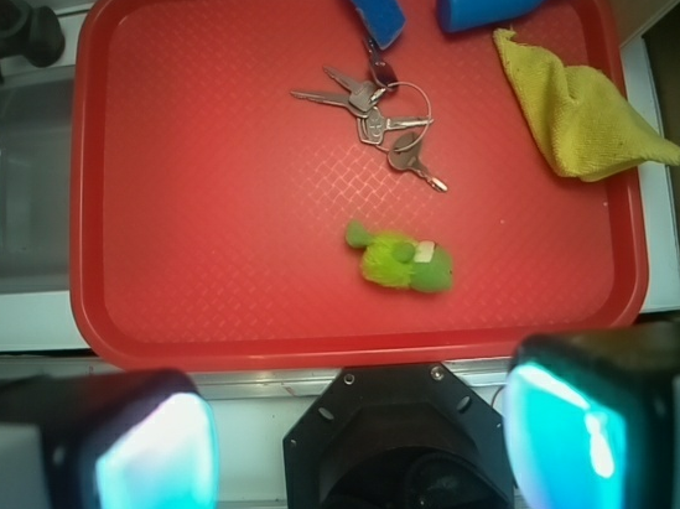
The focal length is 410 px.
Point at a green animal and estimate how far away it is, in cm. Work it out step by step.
Location: (398, 260)
Edge pixels: (391, 286), (405, 235)
Apparent size = sqrt((405 - 391)^2 + (286 - 235)^2) = 53 px
Real size ≈ 3.4 cm
Depth = focal length * real size / apparent size = 410 * 3.4 / 53 = 26.3 cm
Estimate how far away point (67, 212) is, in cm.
29.5
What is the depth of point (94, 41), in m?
0.29
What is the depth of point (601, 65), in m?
0.30
